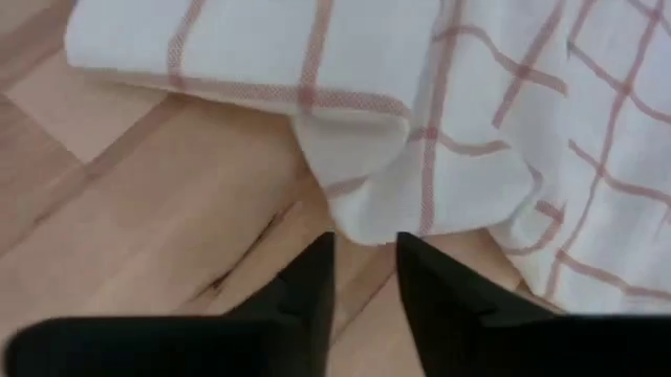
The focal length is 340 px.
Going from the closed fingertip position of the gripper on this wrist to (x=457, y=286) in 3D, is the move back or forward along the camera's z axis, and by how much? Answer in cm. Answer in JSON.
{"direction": "back", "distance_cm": 4.0}

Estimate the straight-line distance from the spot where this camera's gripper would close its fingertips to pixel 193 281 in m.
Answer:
0.109

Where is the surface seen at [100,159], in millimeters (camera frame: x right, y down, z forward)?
(-117, -16, 165)

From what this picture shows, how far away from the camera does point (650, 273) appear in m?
0.246

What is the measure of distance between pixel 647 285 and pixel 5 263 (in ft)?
1.284

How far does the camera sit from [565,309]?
0.225 metres

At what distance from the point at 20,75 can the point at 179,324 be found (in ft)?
0.636

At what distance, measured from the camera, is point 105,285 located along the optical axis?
0.165 metres

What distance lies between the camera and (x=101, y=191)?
0.541 feet

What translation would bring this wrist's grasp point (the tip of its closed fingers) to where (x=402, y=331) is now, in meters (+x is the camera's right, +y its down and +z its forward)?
(0.028, 0.064, 0.091)

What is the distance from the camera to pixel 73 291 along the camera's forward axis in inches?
6.37

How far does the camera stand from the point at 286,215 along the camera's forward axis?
0.184 metres

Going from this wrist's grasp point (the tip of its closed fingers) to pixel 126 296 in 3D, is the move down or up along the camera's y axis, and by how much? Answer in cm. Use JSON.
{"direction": "down", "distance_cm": 3.3}

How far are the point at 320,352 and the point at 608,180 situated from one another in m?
0.264

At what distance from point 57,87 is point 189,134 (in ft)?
0.207

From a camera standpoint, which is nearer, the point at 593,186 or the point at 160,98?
the point at 160,98

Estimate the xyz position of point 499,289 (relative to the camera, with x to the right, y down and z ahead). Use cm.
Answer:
(3.3, 2.0, 6.9)

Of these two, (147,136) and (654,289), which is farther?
(654,289)

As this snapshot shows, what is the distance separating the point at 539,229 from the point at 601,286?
0.233 feet

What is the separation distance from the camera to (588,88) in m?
0.239

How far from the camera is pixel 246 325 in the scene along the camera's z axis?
34mm

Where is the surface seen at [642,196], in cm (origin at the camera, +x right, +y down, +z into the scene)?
(22.3, 0.3, 24.7)

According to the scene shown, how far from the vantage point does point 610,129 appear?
0.795 ft

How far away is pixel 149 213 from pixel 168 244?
0.72 inches
